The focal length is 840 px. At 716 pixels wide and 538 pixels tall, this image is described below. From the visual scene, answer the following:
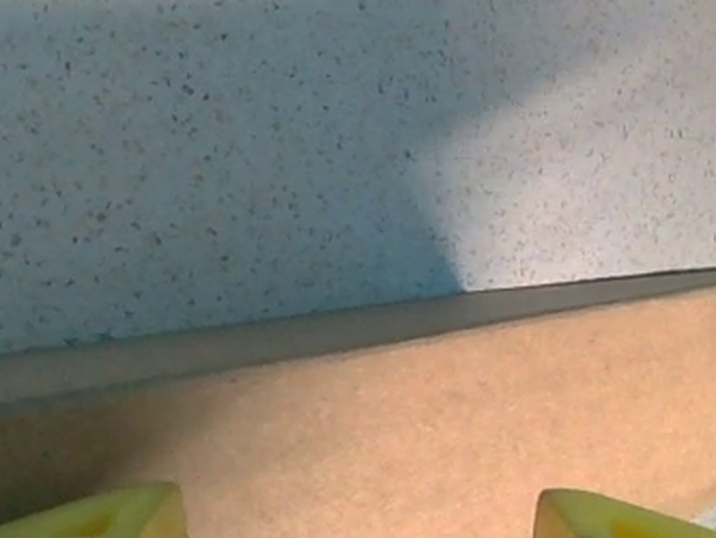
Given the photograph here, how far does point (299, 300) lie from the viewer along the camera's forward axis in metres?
0.323

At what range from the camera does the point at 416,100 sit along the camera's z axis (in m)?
0.379

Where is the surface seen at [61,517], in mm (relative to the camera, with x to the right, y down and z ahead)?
(-29, 24, 81)

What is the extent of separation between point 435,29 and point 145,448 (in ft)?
1.072

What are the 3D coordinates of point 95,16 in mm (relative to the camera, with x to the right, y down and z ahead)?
(-88, -85, 276)

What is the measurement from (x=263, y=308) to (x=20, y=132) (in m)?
0.106

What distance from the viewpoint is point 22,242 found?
25.3 cm

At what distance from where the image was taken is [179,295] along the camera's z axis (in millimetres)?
288

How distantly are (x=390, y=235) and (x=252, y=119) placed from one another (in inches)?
3.18

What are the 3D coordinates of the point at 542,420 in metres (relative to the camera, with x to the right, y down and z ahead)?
(0.034, 0.028, 0.155)

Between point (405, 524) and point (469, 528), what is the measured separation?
15mm

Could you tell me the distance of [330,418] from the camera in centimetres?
12.1

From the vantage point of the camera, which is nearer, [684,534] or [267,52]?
[684,534]

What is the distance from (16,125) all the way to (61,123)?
0.049ft

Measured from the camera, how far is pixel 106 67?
27.7cm

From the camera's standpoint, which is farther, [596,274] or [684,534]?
[596,274]

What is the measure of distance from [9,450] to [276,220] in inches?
9.09

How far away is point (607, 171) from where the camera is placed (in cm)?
48.3

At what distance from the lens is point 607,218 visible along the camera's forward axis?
1.568 ft

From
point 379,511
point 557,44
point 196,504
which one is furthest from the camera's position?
point 557,44

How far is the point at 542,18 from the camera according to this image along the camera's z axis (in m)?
0.456

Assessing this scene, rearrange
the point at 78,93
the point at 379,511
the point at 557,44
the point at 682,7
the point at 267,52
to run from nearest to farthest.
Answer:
1. the point at 379,511
2. the point at 78,93
3. the point at 267,52
4. the point at 557,44
5. the point at 682,7

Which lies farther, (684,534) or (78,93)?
(78,93)
